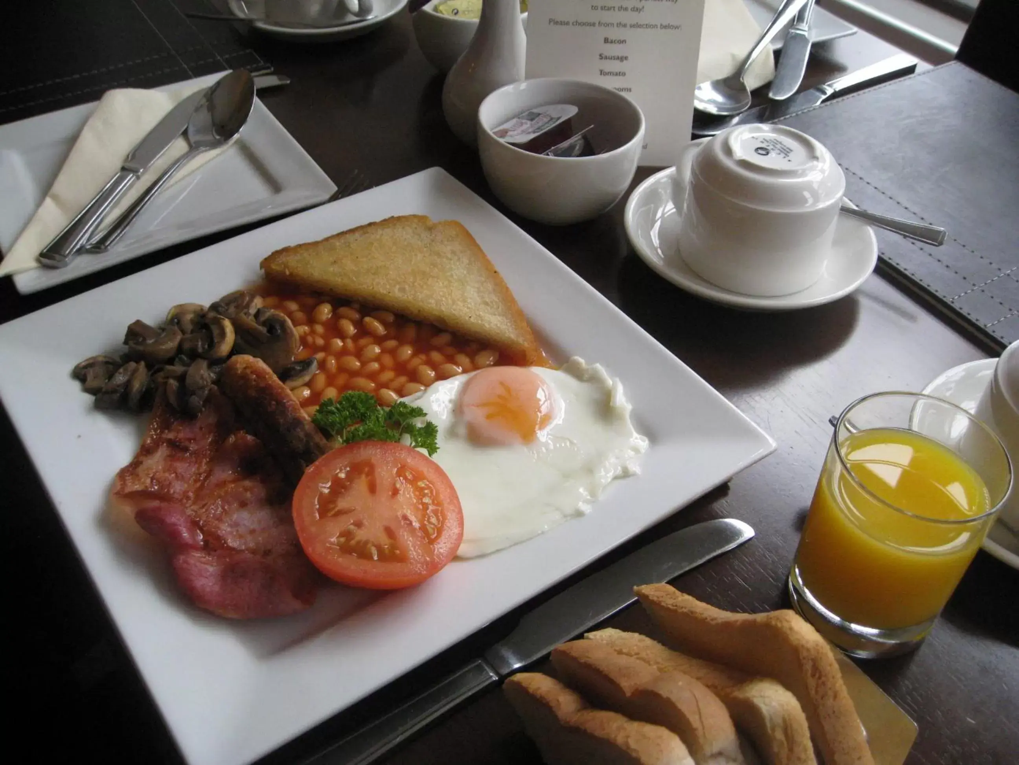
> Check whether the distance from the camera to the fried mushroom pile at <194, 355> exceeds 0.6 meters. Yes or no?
No.
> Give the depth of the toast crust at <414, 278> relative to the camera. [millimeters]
558 millimeters.
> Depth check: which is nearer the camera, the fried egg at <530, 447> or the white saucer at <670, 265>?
The fried egg.
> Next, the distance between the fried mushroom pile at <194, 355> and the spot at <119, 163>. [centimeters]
16.9 centimeters.
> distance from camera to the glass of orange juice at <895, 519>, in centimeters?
38.9 centimeters.
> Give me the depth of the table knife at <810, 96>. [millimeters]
707 millimeters.
